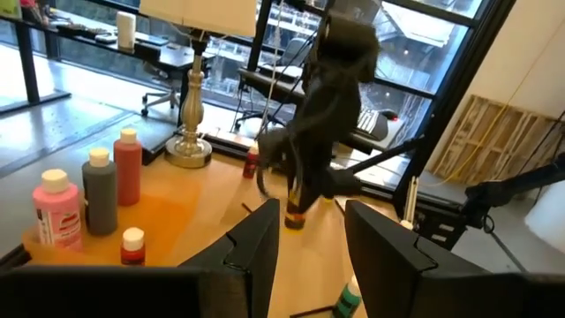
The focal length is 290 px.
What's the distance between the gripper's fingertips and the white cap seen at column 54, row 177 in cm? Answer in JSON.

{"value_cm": 42.3}

